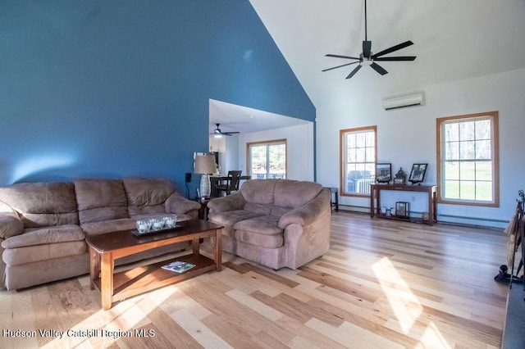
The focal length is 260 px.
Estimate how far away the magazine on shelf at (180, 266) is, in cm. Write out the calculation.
Opposite edges: (162, 266), (193, 267)
True size ≈ 31.9 cm
Size in pixels = √((193 − 162)² + (267 − 266)²) = 31 px
Depth = focal length × true size / size in pixels = 260 × 31.9 / 31 = 267.5 cm
